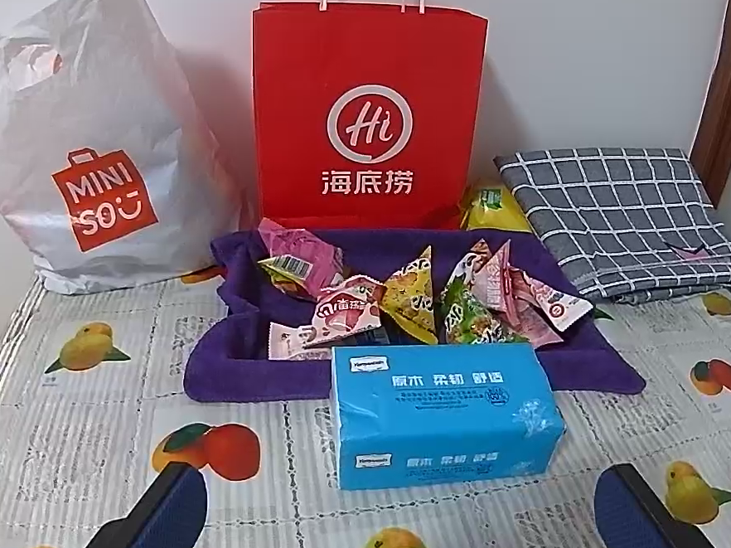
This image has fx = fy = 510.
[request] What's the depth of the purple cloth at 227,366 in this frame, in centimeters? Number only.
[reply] 37
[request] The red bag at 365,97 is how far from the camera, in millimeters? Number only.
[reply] 456
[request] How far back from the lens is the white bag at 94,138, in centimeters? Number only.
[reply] 37
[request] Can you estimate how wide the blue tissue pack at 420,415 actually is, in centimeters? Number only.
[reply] 10
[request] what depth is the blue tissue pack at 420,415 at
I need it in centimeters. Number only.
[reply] 33
